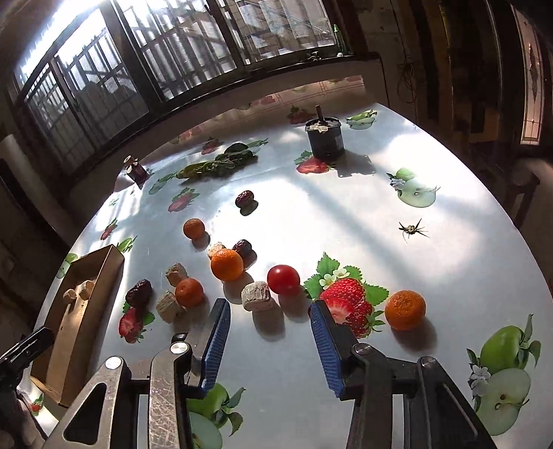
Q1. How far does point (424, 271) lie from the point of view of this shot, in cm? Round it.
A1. 18 cm.

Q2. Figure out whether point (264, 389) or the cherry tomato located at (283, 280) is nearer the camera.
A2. Point (264, 389).

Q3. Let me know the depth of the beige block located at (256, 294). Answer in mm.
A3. 192 mm.

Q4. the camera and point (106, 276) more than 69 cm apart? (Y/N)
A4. N.

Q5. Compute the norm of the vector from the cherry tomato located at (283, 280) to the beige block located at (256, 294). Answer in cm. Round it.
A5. 3 cm.

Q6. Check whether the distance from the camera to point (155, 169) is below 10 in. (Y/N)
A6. N.

